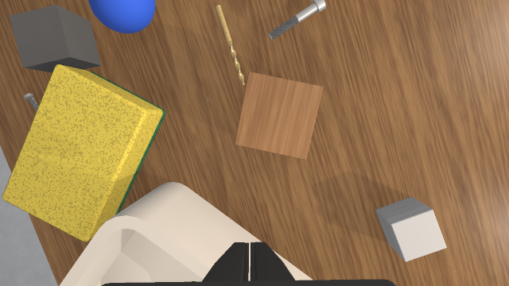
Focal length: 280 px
Do I correct left or right to get aligned with the ball?
Options: left | right
left
lateral/vertical alignment correction for the bolt near (31, 100)
Options: right: 18 cm / down: 6 cm | left: 18 cm / down: 6 cm | left: 18 cm / up: 6 cm | right: 18 cm / up: 6 cm
left: 18 cm / up: 6 cm
Which way should the end effector shift to line up with the block near (54, 39), left or right?
Options: right | left
left
